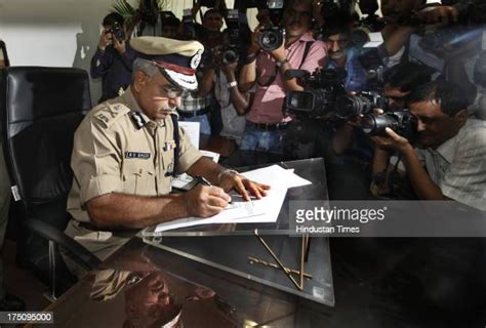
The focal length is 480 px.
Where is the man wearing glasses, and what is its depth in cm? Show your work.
Pixel: (144, 154)
Edges: (103, 258), (183, 41)
Apparent span = √((183 − 103)² + (258 − 41)²) = 231 px
Physical span ≈ 95.8 cm
Depth = focal length × physical span ÷ apparent span = 480 × 95.8 ÷ 231 = 199.1 cm
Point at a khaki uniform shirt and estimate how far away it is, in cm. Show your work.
Pixel: (123, 155)
Edges: (74, 173), (184, 131)
Apparent span = √((184 − 74)² + (173 − 131)²) = 118 px
Physical span ≈ 48.6 cm
Depth = focal length × physical span ÷ apparent span = 480 × 48.6 ÷ 118 = 197.7 cm
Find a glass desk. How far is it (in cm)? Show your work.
Pixel: (252, 248)
Edges: (146, 242), (328, 242)
Apparent span = 328 − 146 = 182 px
Physical span ≈ 66.0 cm
Depth = focal length × physical span ÷ apparent span = 480 × 66.0 ÷ 182 = 174.1 cm
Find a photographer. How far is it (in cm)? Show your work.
Pixel: (227, 87)
Edges: (225, 30), (238, 145)
Apparent span = √((238 − 225)² + (145 − 30)²) = 116 px
Physical span ≈ 65.6 cm
Depth = focal length × physical span ÷ apparent span = 480 × 65.6 ÷ 116 = 271.4 cm
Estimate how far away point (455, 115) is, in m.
2.120
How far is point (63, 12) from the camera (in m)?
2.731
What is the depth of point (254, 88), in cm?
265.7
